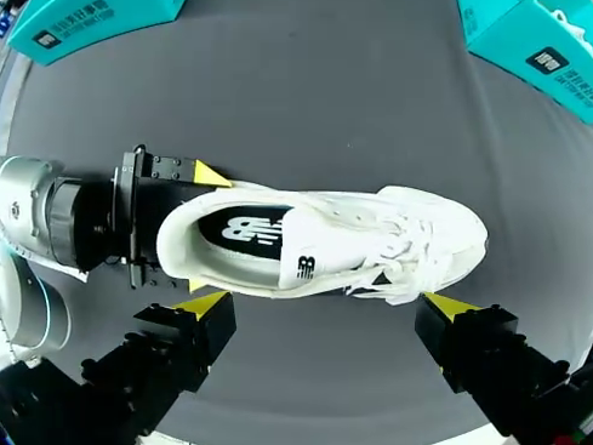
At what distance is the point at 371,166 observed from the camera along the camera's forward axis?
0.25 metres

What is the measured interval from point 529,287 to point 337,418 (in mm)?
345

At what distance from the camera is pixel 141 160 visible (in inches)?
7.45

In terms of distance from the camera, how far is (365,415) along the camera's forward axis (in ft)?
0.91

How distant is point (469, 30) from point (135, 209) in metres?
0.44

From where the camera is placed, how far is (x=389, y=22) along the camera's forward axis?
0.23 meters

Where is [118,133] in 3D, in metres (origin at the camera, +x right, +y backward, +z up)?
(-0.228, -0.248, 0.103)

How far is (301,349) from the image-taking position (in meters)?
0.27

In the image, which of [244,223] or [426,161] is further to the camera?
[426,161]

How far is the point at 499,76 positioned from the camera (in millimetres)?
227

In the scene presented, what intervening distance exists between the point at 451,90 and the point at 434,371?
372 mm

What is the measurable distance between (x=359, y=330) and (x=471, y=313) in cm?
21.3

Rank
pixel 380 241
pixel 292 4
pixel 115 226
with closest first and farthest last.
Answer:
pixel 380 241
pixel 115 226
pixel 292 4

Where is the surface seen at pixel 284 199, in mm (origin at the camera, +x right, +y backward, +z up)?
(-8, -161, 15)

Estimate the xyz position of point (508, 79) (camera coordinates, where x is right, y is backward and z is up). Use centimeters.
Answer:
(30.1, -22.6, 20.4)

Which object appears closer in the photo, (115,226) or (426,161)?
(115,226)

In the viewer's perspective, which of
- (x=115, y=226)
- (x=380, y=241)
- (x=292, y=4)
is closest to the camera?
(x=380, y=241)

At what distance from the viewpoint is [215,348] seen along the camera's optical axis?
3.60 inches

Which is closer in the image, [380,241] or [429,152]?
[380,241]

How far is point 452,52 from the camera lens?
0.747ft

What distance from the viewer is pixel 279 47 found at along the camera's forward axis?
0.772 feet

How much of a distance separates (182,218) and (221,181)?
0.241 ft

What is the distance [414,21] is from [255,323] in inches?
16.46
